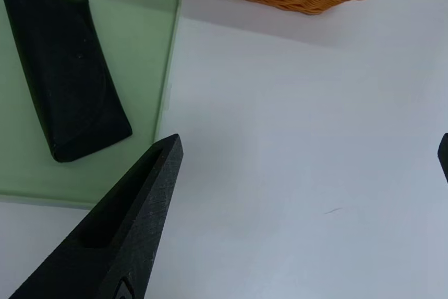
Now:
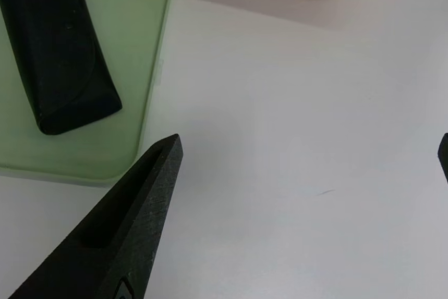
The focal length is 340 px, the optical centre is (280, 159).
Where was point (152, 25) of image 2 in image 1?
[160, 50]
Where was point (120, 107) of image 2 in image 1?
[130, 133]
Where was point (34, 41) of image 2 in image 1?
[47, 73]
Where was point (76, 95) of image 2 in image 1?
[89, 125]
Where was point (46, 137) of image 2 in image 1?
[59, 165]
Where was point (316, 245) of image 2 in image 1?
[324, 264]
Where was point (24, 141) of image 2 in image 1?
[39, 169]
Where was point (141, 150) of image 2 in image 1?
hidden
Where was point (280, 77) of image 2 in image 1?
[286, 97]
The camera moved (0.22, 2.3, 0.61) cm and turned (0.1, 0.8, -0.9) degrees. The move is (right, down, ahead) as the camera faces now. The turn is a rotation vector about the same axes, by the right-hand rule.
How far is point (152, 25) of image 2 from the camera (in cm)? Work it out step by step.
Match in image 1: (160, 50)
Lens distortion: small
With the camera's turn undone = (160, 50) rotated by (-0.1, -0.8, 0.9) degrees = (156, 48)
Parallax in y = 48 − 25 = 23 px
Pixels from centre = 48 − 159 = -111 px
Depth = (focal length × move down − pixels from centre × move ahead) / parallax = (340 × 2.3 − (-111) × 0.61) / 23 = (782 − (-67.71)) / 23 = 849.71 / 23 = 36.9 cm
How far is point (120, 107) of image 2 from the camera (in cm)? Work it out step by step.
Match in image 1: (130, 133)
Lens distortion: small
With the camera's turn undone = (130, 133) rotated by (-0.1, -0.8, 0.9) degrees = (125, 131)
Parallax in y = 131 − 107 = 24 px
Pixels from centre = 131 − 159 = -28 px
Depth = (focal length × move down − pixels from centre × move ahead) / parallax = (340 × 2.3 − (-28) × 0.61) / 24 = (782 − (-17.08)) / 24 = 799.08 / 24 = 33.3 cm
